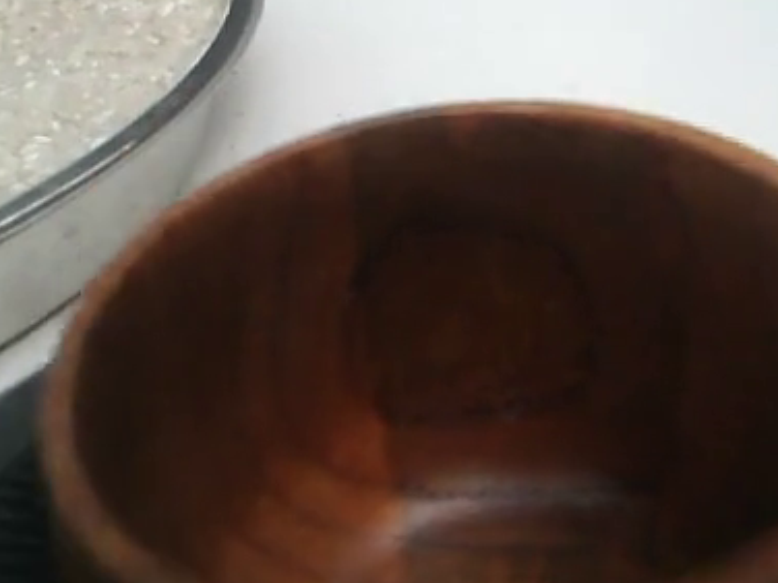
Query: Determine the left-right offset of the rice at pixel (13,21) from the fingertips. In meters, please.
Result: About 0.11 meters to the left.
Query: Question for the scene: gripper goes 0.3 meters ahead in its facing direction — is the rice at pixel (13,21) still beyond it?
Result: Nope
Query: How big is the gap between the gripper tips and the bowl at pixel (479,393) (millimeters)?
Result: 11 millimeters from the fingertips.
